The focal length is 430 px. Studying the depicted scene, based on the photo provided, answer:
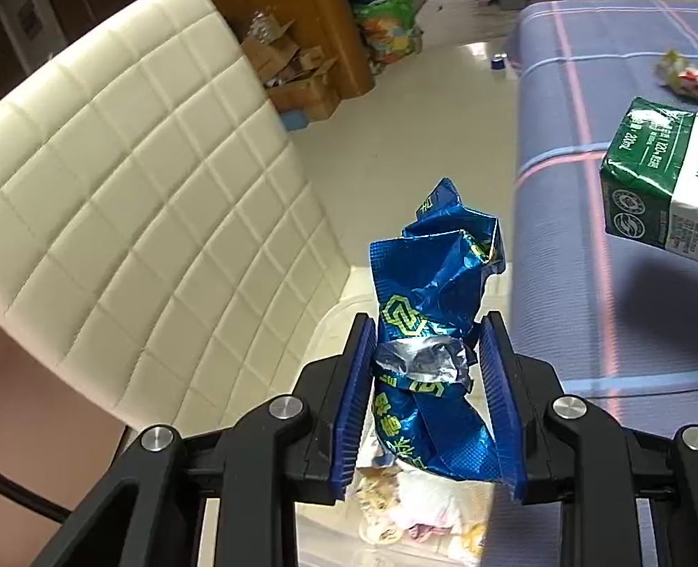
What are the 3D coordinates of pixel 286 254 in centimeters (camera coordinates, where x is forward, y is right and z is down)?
(55.1, -8.1, -3.5)

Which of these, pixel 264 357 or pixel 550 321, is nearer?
pixel 550 321

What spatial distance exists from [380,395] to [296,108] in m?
2.259

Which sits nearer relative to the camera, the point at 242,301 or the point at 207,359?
the point at 207,359

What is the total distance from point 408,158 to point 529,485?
170.3 centimetres

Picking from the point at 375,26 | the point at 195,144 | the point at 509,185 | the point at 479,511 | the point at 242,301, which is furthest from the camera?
the point at 375,26

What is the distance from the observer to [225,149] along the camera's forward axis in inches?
17.59

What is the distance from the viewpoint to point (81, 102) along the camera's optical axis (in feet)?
1.012

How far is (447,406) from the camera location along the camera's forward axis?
10.5cm

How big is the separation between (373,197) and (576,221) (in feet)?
4.589

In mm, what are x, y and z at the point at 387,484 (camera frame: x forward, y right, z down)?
(433, 33, 219)

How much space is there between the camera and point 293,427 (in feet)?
0.252

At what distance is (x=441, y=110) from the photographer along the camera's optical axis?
5.991ft

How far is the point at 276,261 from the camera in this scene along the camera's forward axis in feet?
1.751

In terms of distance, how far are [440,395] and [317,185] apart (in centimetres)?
172.0

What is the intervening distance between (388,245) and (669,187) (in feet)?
0.304

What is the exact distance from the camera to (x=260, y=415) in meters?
0.079

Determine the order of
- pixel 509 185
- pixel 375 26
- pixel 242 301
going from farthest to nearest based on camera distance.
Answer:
pixel 375 26
pixel 509 185
pixel 242 301

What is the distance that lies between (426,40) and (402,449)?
2942 mm

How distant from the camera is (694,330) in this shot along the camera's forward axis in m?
0.149

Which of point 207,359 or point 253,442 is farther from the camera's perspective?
point 207,359

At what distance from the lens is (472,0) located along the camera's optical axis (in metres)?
2.895

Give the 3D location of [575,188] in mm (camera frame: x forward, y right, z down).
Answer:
(231, 137, -56)
